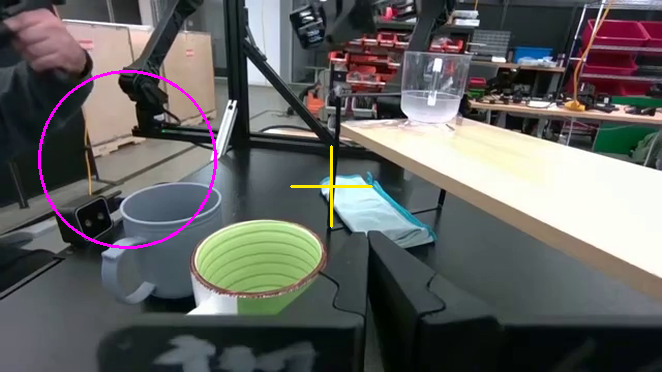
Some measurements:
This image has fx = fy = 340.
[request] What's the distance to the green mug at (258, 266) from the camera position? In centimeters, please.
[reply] Approx. 26.6 centimeters
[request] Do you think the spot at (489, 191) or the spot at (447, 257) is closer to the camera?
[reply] The spot at (489, 191)
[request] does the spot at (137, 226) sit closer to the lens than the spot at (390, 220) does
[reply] Yes
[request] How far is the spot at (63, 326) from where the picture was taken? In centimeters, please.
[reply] Approx. 29.1 centimeters
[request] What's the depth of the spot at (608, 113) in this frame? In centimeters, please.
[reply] Approx. 256.5 centimeters
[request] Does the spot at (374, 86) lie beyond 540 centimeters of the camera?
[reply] No
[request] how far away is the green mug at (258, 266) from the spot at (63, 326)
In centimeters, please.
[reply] Approx. 18.9 centimeters
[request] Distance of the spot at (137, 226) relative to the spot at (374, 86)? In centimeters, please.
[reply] Approx. 218.9 centimeters
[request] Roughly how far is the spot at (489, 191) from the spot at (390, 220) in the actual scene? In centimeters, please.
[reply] Approx. 23.5 centimeters
